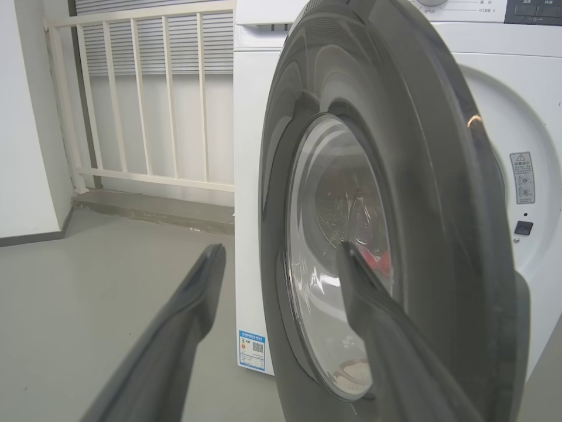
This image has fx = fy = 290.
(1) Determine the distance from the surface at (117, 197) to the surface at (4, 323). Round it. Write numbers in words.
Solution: Four feet.
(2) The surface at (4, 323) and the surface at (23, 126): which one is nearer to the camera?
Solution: The surface at (4, 323).
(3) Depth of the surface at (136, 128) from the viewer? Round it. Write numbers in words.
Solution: Five feet.
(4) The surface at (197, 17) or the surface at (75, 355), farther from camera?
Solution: The surface at (197, 17).
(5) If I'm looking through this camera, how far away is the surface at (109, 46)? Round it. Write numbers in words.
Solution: Five feet.
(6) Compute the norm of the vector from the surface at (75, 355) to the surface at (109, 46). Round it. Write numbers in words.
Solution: Five feet.
